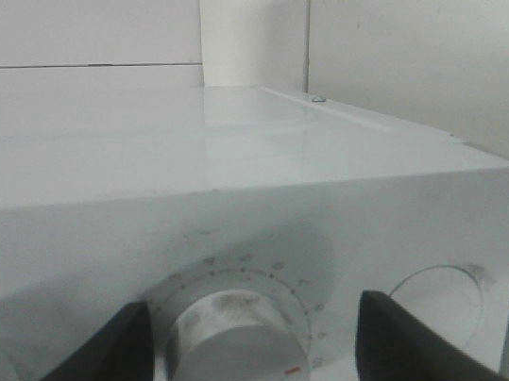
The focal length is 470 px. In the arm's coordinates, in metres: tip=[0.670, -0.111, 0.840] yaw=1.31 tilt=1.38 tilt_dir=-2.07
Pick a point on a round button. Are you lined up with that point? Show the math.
Round button: pixel (436, 302)
Spot straight below the gripper: (244, 331)
Offset right in the picture ≈ -0.005 m (as if seen from straight overhead; perspective puts the point's pixel right of the landing spot)
Offset up in the picture ≈ 0.003 m
Picture right, in the arm's axes = (cos(yaw), sin(yaw)) = (cos(1.31), sin(1.31)) = (0.258, 0.966)
Picture up, in the arm's axes = (-sin(yaw), cos(yaw)) = (-0.966, 0.258)
Move = offset right × picture right + offset up × picture up = -0.005 × (0.258, 0.966) + 0.003 × (-0.966, 0.258) = (-0.004, -0.004) m
Goal = tip + move = (0.670, -0.111) + (-0.004, -0.004) = (0.666, -0.115) m
Length of the move = √((-0.004)² + (-0.004)²) = 0.006 m
Lined up (within 0.02 m)? 0.006 < 0.02, so yes
